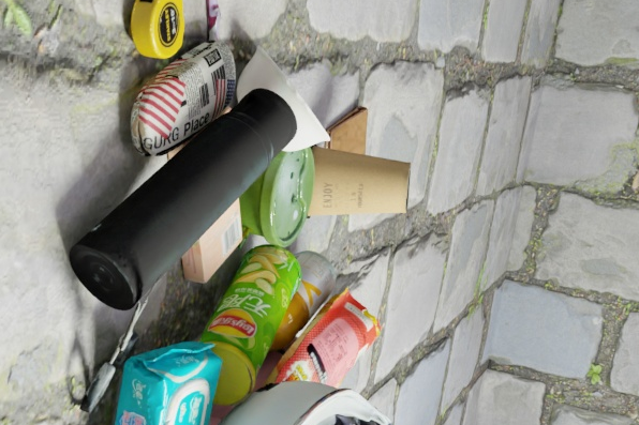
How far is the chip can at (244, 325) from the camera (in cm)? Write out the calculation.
Edge pixels: (283, 247), (214, 404)
Real size across the view ≈ 17.8 cm
Apparent size = √((283 - 214)² + (404 - 247)²) = 171 px
Focal length ≈ 980 px
Depth = focal length × real size / apparent size = 980 × 17.8 / 171 = 102.0 cm
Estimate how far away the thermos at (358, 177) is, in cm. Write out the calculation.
Edge pixels: (313, 181), (409, 181)
Real size across the view ≈ 11.5 cm
Apparent size = 409 - 313 = 96 px
Depth = focal length × real size / apparent size = 980 × 11.5 / 96 = 117.4 cm
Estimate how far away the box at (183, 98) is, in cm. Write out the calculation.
Edge pixels: (131, 137), (233, 58)
Real size across the view ≈ 11.4 cm
Apparent size = √((233 - 131)² + (137 - 58)²) = 129 px
Depth = focal length × real size / apparent size = 980 × 11.4 / 129 = 86.6 cm
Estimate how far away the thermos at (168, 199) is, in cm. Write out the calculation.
Edge pixels: (88, 291), (282, 99)
Real size across the view ≈ 23.6 cm
Apparent size = √((282 - 88)² + (291 - 99)²) = 273 px
Depth = focal length × real size / apparent size = 980 × 23.6 / 273 = 84.7 cm
